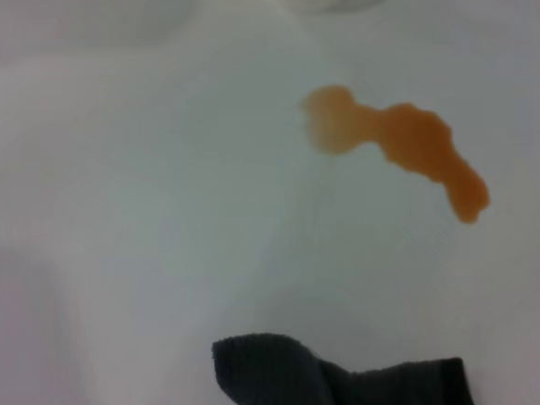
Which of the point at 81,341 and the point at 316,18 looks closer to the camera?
the point at 81,341

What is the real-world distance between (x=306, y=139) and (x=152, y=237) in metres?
0.098

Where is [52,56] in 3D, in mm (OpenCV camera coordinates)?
(-135, -90, 355)

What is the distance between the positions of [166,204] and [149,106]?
67 mm

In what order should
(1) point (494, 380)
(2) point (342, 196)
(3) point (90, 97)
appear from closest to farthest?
(1) point (494, 380) < (2) point (342, 196) < (3) point (90, 97)

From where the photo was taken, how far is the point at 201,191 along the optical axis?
30.0 centimetres

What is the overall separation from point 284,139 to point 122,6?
0.151 m

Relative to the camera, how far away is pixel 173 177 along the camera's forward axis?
12.05 inches

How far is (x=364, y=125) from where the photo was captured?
1.015ft

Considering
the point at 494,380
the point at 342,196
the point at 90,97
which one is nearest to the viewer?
the point at 494,380

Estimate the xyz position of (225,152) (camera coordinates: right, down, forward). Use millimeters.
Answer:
(-25, -28, 310)

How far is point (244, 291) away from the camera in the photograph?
0.894ft

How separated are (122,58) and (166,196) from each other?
103mm

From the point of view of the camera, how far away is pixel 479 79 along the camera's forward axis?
31.6 cm

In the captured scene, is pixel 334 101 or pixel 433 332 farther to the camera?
pixel 334 101

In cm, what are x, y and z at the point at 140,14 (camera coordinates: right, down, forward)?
(-8.3, -12.1, 36.4)

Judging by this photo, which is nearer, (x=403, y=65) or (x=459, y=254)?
(x=459, y=254)

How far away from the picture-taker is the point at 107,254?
28.9 centimetres

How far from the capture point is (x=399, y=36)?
1.101ft

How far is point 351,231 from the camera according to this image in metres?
0.281

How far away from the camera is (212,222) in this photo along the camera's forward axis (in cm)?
29.1

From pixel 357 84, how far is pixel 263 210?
95 mm

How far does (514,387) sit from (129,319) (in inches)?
6.97
